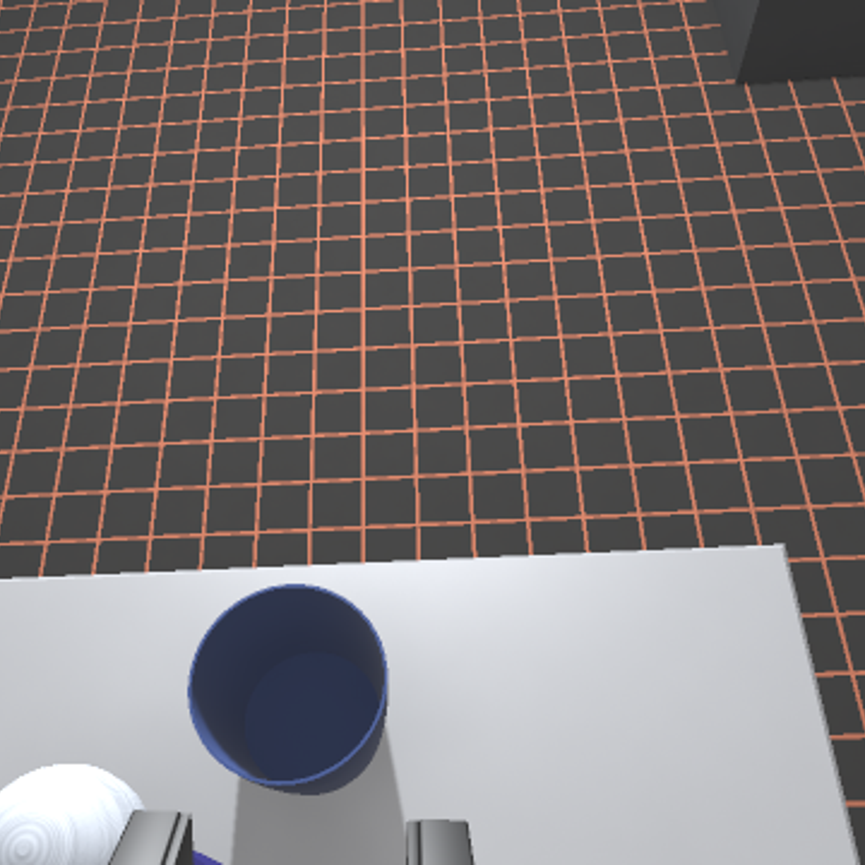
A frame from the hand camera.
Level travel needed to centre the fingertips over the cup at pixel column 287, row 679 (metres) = 0.077
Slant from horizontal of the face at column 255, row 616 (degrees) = 85
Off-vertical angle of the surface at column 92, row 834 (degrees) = 51
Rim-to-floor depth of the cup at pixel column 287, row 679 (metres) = 0.051
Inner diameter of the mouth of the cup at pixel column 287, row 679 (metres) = 0.059
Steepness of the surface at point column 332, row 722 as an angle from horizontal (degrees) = 0
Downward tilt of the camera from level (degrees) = 60
